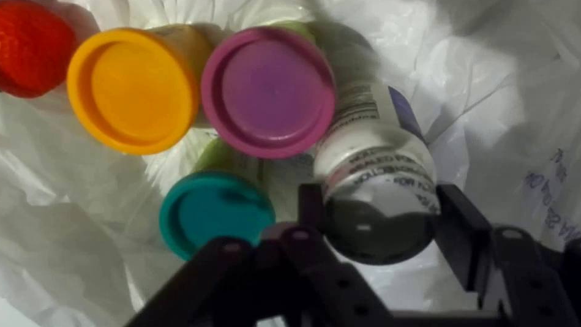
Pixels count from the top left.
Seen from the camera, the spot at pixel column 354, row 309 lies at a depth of 3.5 in.
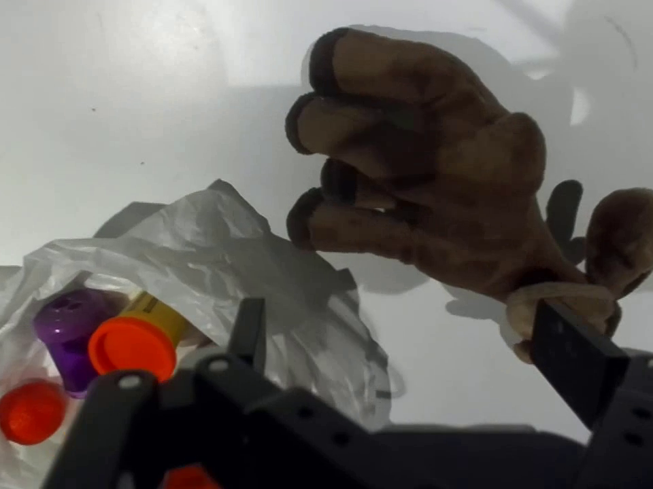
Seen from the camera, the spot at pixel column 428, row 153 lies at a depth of 8.0 in.
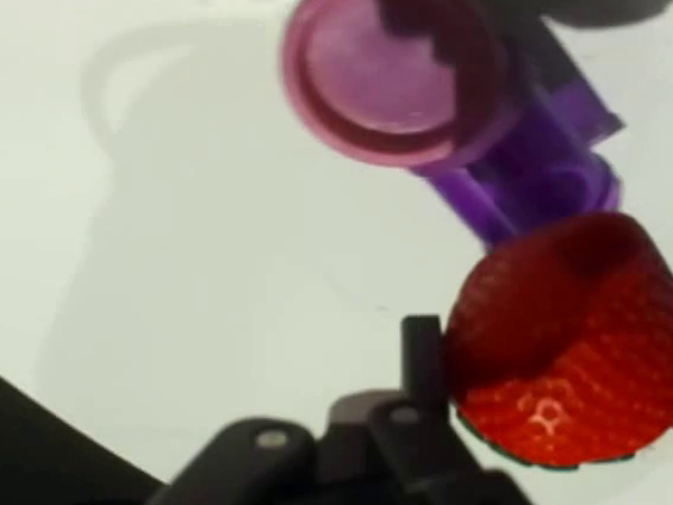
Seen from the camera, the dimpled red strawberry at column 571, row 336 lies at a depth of 5.2 in.
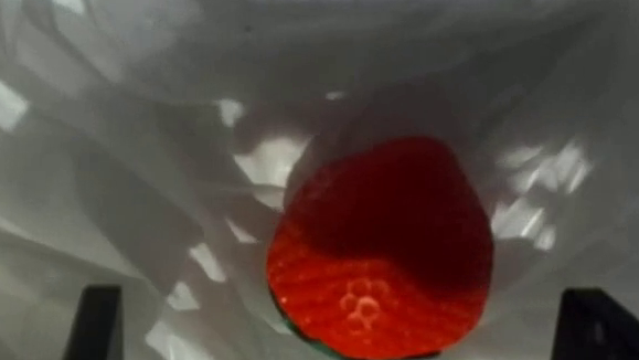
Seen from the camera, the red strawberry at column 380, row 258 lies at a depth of 6.2 in.
